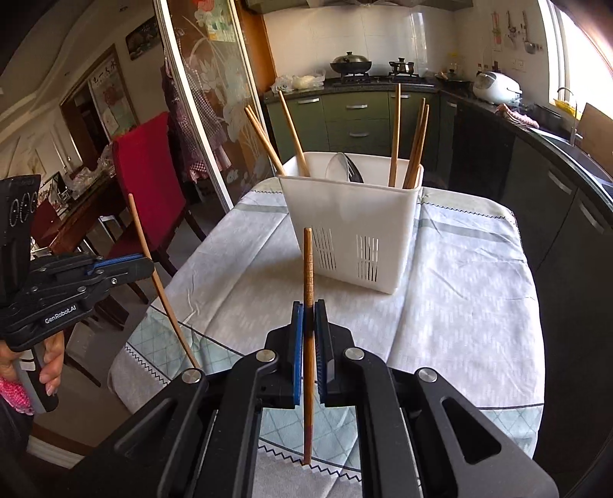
- camera depth of the spot at [165, 127]: 36.0 inches
- greater camera distance (the red chair at [149, 161], the spot at [464, 209]): The red chair at [149, 161]
- farther from camera (the spot at [363, 93] vs the spot at [495, 293]): The spot at [363, 93]
- camera depth of the spot at [381, 110]: 54.5 inches
- the spot at [411, 356] depth from viewpoint: 8.9 inches
- the spot at [190, 195] distance from lens: 82.6 inches
- the red chair at [149, 161] distance from the spot at [190, 195]: 51.5 inches
